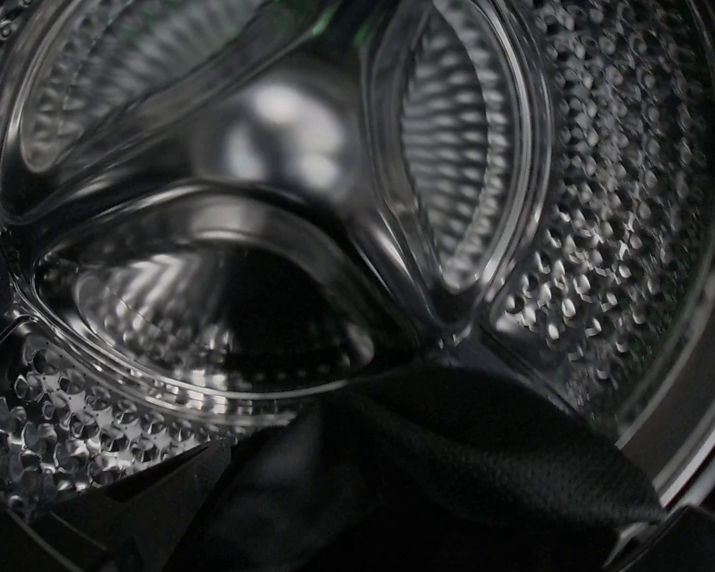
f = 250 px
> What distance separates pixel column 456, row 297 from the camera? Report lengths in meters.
0.261
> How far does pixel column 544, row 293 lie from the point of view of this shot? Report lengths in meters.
0.218
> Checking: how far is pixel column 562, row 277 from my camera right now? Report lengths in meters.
0.205
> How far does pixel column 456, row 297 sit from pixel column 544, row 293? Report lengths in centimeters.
9.3
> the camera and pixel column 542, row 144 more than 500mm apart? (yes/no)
no
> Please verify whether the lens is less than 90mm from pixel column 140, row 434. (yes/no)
no
